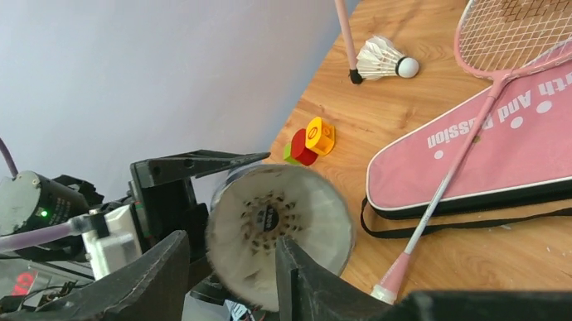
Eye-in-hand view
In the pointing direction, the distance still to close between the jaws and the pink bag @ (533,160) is 14.3 centimetres.
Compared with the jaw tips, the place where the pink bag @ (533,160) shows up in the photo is higher.
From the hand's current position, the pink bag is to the right.
